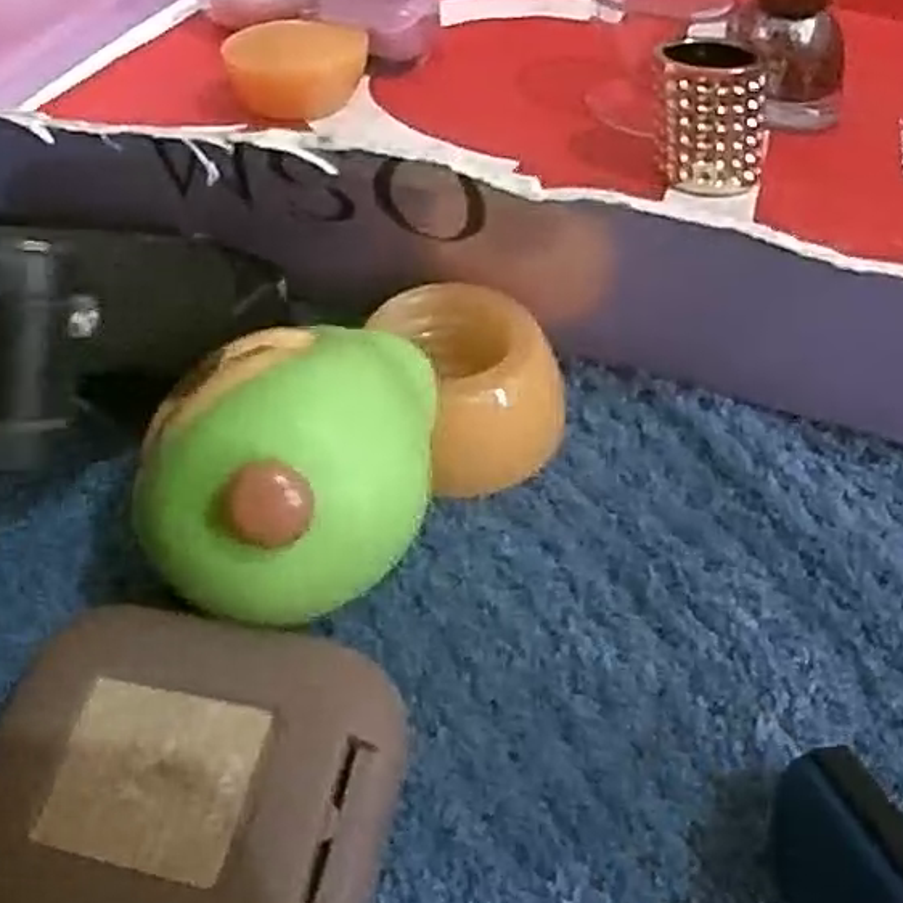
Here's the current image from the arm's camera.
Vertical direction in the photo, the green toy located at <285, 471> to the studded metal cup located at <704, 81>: up.
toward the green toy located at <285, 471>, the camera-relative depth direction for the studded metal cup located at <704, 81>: closer
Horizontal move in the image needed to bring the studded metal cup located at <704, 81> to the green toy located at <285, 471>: left.
